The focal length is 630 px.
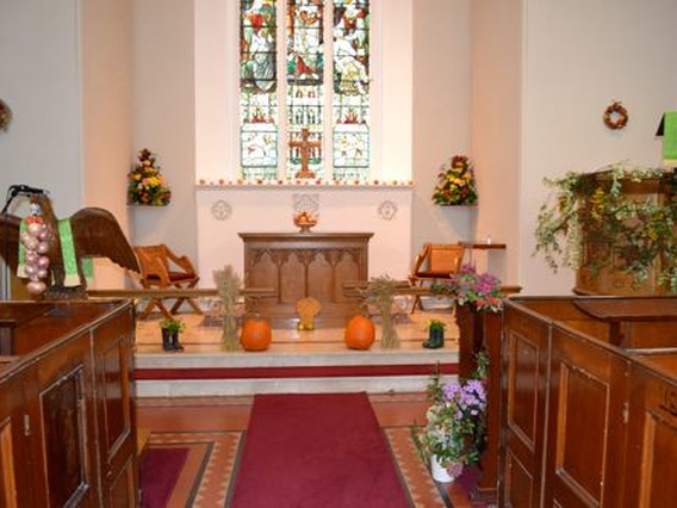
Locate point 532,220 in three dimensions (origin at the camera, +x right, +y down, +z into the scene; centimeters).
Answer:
(215, -38, 699)

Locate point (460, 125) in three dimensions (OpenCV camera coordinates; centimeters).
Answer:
(174, -183, 902)

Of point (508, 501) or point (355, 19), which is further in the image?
point (355, 19)

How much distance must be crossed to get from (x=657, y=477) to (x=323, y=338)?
16.0 feet

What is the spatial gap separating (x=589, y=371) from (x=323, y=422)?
2.84 meters

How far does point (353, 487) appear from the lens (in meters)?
3.70

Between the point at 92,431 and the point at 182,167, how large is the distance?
21.8 feet

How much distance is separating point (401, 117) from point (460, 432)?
6.23m

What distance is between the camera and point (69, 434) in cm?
236

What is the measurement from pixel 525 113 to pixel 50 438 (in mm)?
6052

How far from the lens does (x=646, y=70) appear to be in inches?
278

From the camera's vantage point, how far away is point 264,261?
735cm

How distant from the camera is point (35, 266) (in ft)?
12.5

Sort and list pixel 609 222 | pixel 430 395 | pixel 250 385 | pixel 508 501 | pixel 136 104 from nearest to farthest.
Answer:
pixel 508 501 < pixel 430 395 < pixel 609 222 < pixel 250 385 < pixel 136 104

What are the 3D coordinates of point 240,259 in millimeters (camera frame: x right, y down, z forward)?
(-1360, 74, 8798)

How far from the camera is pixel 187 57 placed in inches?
346

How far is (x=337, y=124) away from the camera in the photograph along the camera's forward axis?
936cm

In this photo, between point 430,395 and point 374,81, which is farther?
point 374,81

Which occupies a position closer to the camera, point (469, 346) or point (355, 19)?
point (469, 346)

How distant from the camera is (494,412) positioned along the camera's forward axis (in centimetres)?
348

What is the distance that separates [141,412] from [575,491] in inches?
146

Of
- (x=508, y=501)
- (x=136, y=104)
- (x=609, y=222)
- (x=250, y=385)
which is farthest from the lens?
(x=136, y=104)

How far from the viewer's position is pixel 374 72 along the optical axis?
9219 millimetres
